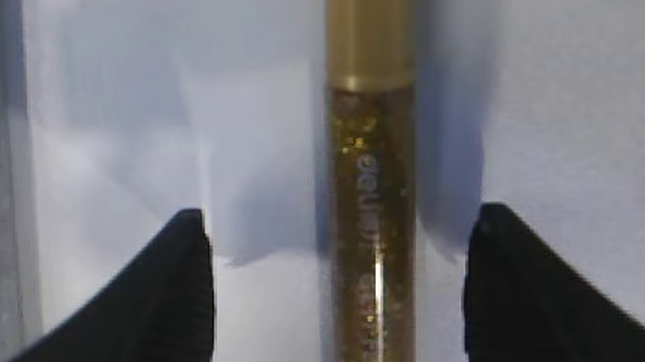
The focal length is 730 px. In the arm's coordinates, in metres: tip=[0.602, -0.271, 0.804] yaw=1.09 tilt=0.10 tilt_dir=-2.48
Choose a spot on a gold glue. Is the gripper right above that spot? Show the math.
Gold glue: at (370, 163)
Spot straight below the gripper: (335, 227)
Error right in the picture ≈ 0.006 m
Error up in the picture ≈ 0.014 m
Picture right, in the arm's axes = (cos(yaw), sin(yaw)) = (cos(1.09), sin(1.09)) = (0.462, 0.887)
Picture up, in the arm's axes = (-sin(yaw), cos(yaw)) = (-0.887, 0.462)
Move = error right * picture right + error up * picture up = 0.006 * (0.462, 0.887) + 0.014 * (-0.887, 0.462) = (-0.010, 0.012) m
Goal = tip + move = (0.602, -0.271) + (-0.010, 0.012) = (0.592, -0.259) m
Distance to move = sqrt((-0.010)^2 + 0.012^2) = 0.016 m
Lined up (within 0.02 m)? 0.016 < 0.02, so yes
